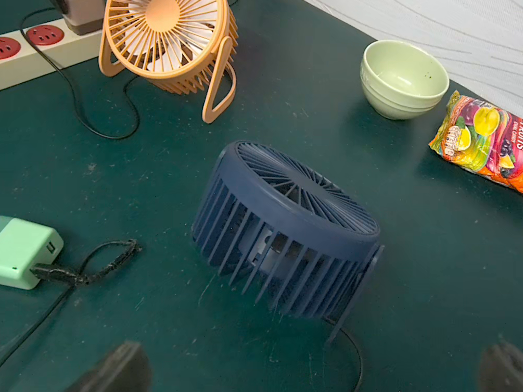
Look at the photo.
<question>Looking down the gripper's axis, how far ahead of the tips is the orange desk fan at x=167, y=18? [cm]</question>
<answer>33.5 centimeters</answer>
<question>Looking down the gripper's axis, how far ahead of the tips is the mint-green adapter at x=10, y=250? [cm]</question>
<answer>14.2 centimeters</answer>
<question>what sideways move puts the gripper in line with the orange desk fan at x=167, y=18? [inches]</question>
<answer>left by 6.1 inches</answer>
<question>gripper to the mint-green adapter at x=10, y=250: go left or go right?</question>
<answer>left</answer>
